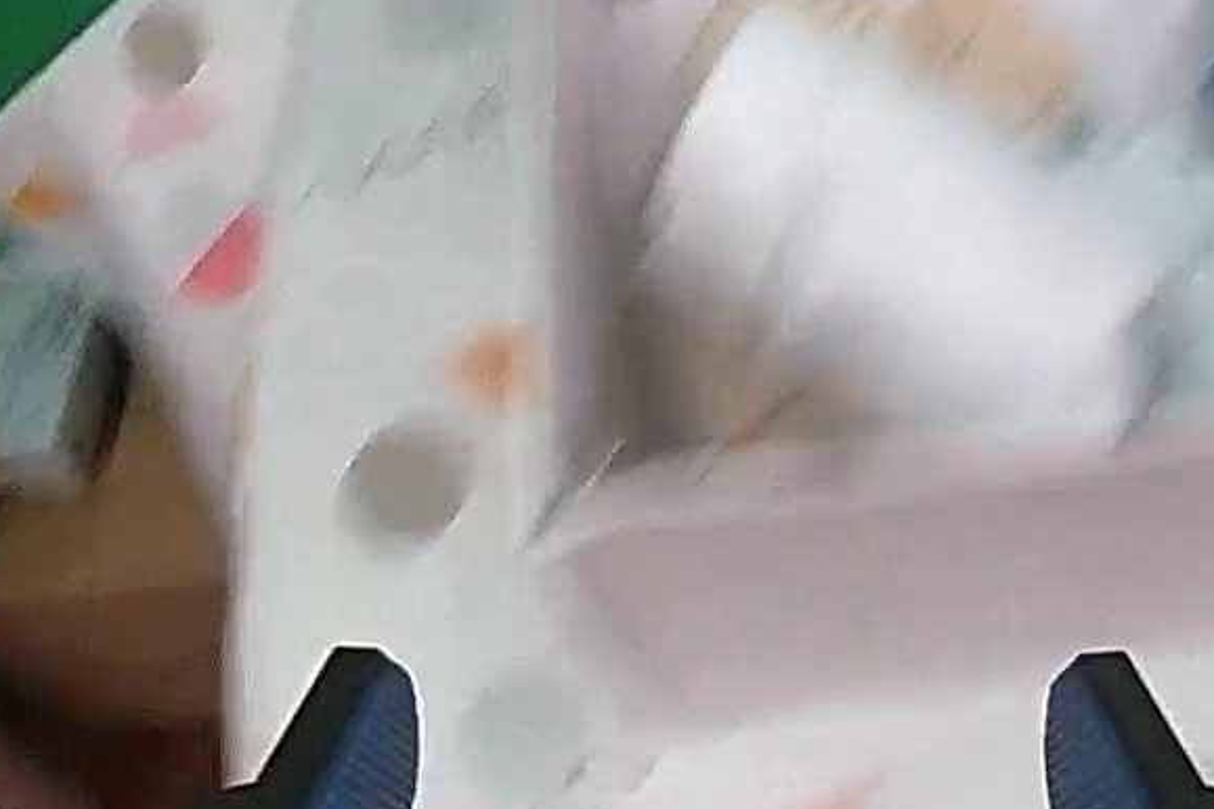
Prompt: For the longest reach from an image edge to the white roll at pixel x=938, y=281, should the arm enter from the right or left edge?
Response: Left.

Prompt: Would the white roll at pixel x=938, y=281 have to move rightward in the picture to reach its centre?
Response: No.

